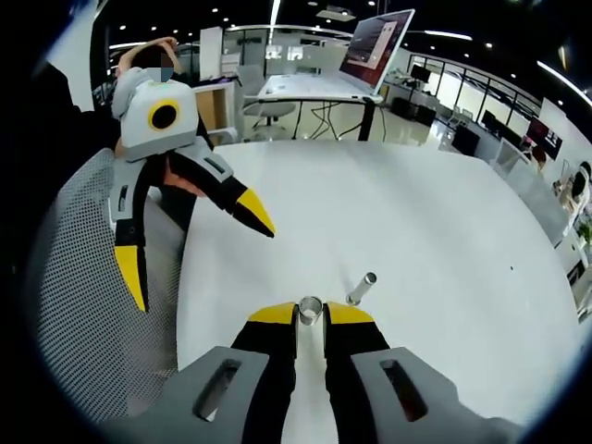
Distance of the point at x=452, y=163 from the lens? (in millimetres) About 540 mm
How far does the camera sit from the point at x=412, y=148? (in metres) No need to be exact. About 0.55 m
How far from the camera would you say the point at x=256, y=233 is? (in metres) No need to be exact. About 0.26 m
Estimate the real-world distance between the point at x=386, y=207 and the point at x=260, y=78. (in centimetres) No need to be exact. About 214 cm
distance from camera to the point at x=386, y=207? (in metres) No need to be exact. About 0.32 m
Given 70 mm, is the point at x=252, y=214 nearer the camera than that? No
